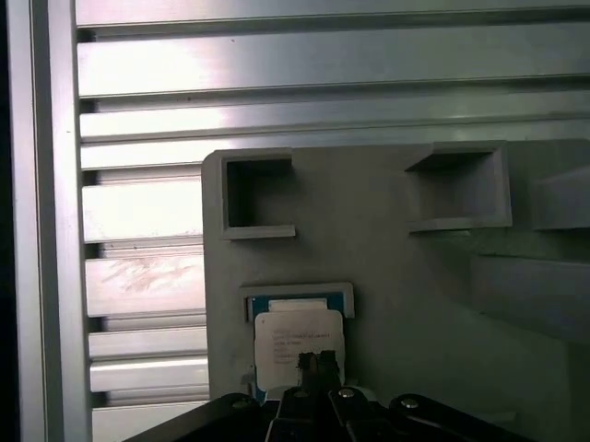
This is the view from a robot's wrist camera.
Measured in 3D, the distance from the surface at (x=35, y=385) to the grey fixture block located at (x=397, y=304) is 20 cm.
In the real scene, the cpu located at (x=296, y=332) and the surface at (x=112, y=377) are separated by 10 cm, point to point.
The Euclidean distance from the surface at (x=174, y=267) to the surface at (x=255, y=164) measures 8 cm.
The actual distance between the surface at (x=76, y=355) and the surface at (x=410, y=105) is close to 23 cm.
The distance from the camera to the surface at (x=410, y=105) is 20 cm.
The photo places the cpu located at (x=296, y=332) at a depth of 18 cm.
